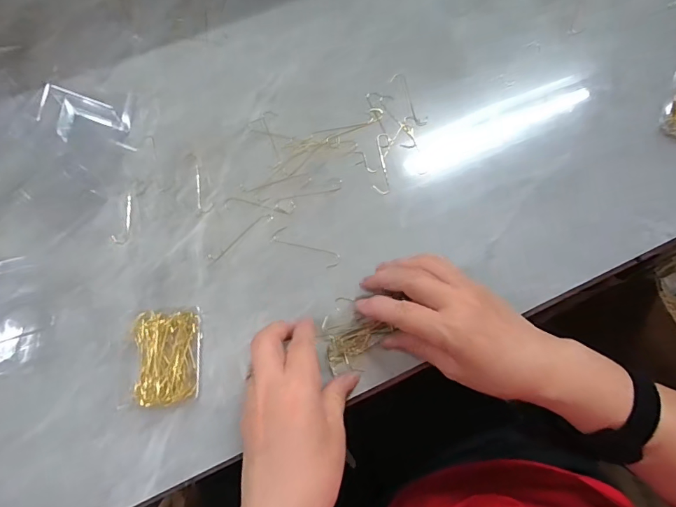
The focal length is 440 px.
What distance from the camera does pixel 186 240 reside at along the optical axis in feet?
1.313

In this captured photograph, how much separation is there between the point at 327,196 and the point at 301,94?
0.383 ft

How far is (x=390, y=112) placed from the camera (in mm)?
427

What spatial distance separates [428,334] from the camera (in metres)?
0.308

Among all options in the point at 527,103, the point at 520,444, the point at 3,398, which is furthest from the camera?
the point at 520,444

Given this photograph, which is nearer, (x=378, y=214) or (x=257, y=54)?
(x=378, y=214)

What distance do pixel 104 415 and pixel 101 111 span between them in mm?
276

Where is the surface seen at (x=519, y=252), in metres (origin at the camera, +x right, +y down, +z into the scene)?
(0.163, 0.000, 0.382)

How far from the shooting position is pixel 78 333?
382mm

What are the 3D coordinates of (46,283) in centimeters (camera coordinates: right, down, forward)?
(-24.7, 2.6, 40.0)

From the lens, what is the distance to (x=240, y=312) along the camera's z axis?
37.6cm

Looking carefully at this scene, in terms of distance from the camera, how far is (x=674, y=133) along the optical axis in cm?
40.2

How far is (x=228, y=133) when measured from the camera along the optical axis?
0.434m

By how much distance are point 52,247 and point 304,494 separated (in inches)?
12.20

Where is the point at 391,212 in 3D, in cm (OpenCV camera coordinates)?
(4.9, -3.6, 39.3)

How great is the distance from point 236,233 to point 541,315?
493 mm

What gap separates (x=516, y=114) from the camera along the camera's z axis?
1.379ft

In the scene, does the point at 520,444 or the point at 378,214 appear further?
the point at 520,444

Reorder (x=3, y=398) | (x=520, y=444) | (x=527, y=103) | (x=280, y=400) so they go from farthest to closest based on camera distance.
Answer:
(x=520, y=444)
(x=527, y=103)
(x=3, y=398)
(x=280, y=400)

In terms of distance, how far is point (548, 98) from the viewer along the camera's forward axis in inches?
16.52

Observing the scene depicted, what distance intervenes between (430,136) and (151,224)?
26.8 centimetres

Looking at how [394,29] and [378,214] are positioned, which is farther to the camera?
[394,29]

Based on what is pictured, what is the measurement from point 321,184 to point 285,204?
37 millimetres
